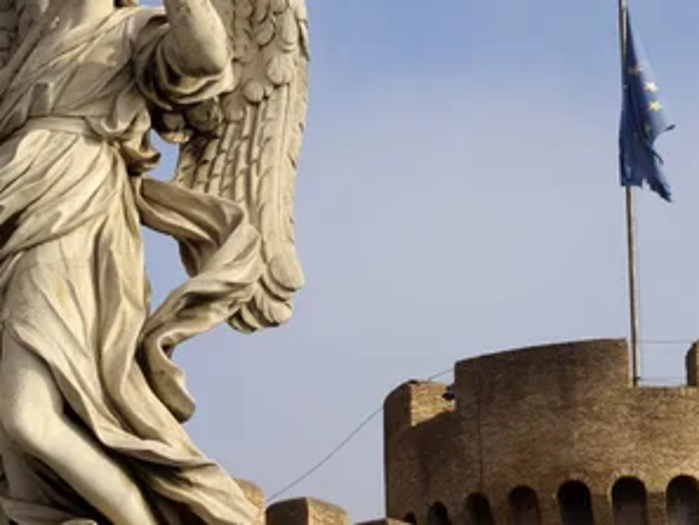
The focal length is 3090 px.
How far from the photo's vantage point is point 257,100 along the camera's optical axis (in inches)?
307

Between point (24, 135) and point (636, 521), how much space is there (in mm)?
29680

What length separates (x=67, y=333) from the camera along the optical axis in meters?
7.20

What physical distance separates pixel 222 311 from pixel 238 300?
0.19 feet

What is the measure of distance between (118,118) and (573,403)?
29.3 m

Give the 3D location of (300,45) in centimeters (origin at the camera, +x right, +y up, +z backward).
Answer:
(-13, 55, -786)

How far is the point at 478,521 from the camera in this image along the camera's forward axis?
37.1 metres

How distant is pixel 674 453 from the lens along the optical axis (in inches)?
1440

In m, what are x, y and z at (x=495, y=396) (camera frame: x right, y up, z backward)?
(1.75, -1.60, -37.02)

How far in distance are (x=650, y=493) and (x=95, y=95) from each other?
96.2 ft

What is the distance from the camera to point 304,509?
100ft

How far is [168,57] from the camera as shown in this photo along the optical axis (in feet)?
24.5

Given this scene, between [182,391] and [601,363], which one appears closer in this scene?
[182,391]

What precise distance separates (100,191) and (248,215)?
0.44m

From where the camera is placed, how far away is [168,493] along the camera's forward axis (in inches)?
284

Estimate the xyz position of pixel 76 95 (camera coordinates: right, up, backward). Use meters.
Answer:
(-0.66, 0.41, -7.53)

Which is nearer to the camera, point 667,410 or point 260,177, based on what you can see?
point 260,177

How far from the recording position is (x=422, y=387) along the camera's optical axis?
38.6 metres

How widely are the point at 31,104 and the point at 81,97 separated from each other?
0.13 m

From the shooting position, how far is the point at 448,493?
3736 cm

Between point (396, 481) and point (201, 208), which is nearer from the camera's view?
point (201, 208)
